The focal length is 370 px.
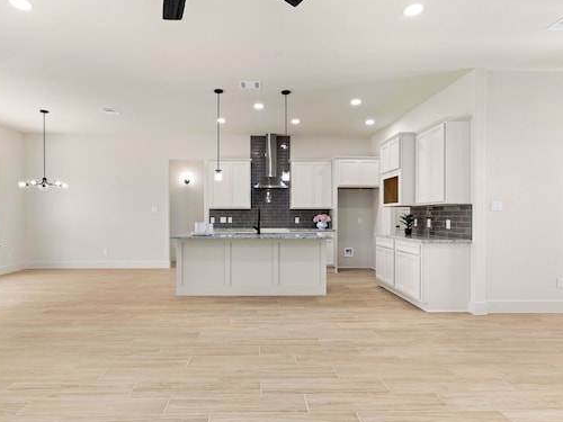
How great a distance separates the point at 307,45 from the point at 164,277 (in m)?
5.06

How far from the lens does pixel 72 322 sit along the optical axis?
3991 mm

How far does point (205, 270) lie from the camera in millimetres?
5459

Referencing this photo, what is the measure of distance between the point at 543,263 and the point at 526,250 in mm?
267

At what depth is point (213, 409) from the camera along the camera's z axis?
2225 mm

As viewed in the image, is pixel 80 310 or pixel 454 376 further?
pixel 80 310

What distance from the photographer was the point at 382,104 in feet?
20.1

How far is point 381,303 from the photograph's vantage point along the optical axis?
16.9 ft

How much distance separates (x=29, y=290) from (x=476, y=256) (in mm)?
6480

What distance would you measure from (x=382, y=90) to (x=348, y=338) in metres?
3.58

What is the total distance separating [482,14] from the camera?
135 inches

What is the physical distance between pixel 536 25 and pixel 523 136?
4.96 feet

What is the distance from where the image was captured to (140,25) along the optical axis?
3.42m

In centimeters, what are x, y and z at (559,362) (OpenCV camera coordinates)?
(224, 123, 313)

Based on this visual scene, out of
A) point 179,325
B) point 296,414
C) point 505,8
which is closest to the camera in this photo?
point 296,414

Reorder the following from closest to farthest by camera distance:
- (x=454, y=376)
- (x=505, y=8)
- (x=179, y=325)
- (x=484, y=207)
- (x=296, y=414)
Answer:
1. (x=296, y=414)
2. (x=454, y=376)
3. (x=505, y=8)
4. (x=179, y=325)
5. (x=484, y=207)

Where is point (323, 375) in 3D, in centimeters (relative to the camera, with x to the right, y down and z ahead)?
(31, 122, 275)

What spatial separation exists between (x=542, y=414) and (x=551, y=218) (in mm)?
3243

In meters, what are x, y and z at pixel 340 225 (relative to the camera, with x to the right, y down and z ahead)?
(1.34, 0.34, 8.60)

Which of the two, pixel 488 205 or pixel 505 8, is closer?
pixel 505 8

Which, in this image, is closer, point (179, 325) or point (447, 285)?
point (179, 325)

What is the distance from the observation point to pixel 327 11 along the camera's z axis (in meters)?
3.30

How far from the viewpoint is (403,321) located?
4.28m
